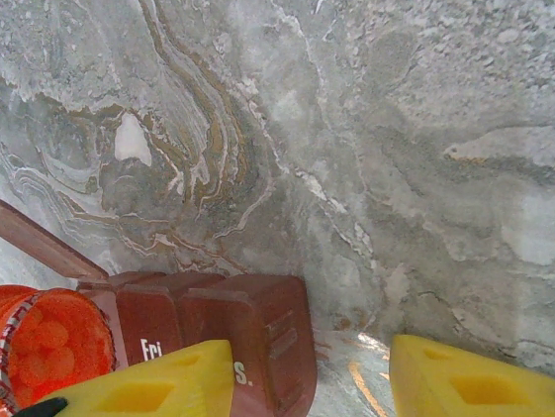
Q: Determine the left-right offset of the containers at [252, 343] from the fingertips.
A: Roughly 14 mm to the left for the containers at [252, 343].
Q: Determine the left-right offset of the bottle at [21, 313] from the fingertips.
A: Roughly 78 mm to the left for the bottle at [21, 313].
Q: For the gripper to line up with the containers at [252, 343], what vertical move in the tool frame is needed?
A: Jog 5 mm up.
